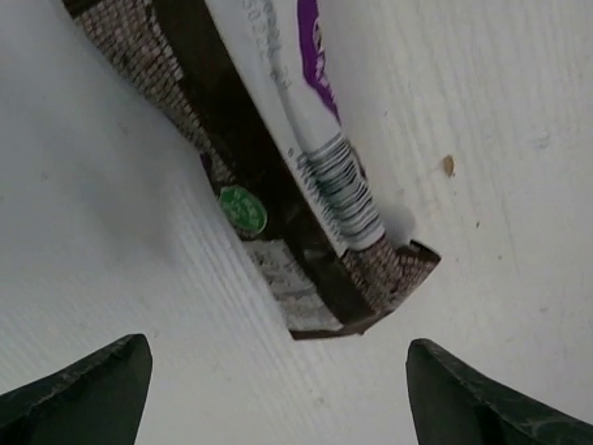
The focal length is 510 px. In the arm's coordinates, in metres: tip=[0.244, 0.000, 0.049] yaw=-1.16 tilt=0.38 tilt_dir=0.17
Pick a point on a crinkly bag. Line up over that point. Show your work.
Crinkly bag: pixel (220, 50)
Spot straight below the gripper: (269, 288)
Error right in the picture ≈ -0.010 m
Error up in the picture ≈ 0.079 m
Picture right, in the arm's axes = (cos(yaw), sin(yaw)) = (cos(-1.16), sin(-1.16)) = (0.399, -0.917)
Picture up, in the arm's axes = (-sin(yaw), cos(yaw)) = (0.917, 0.399)
Move = error right × picture right + error up × picture up = -0.010 × (0.399, -0.917) + 0.079 × (0.917, 0.399) = (0.068, 0.041) m
New position = tip + move = (0.244, 0.000) + (0.068, 0.041) = (0.312, 0.041) m
Distance to move = √(0.068² + 0.041²) = 0.079 m
Lined up to begin with (within 0.02 m)? 0.079 ≥ 0.02, so no
